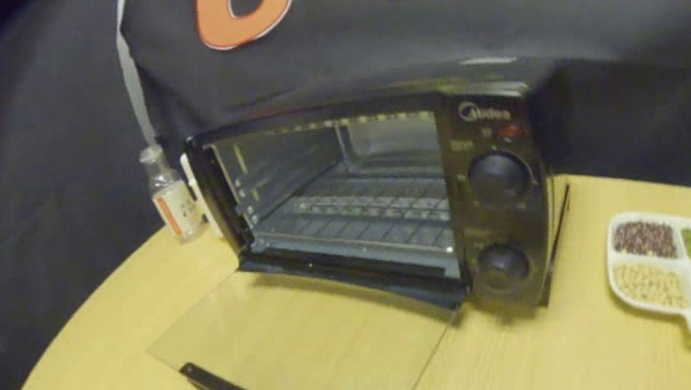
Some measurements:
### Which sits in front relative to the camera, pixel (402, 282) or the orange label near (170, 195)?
pixel (402, 282)

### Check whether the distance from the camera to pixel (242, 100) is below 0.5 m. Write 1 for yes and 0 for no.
0

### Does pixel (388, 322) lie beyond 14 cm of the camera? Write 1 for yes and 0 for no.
1

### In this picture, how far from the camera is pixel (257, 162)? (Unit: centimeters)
approximately 44.4 cm

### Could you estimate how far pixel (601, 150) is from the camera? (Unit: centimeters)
approximately 50.1 cm

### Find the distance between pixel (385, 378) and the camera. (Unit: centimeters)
approximately 25.3 cm

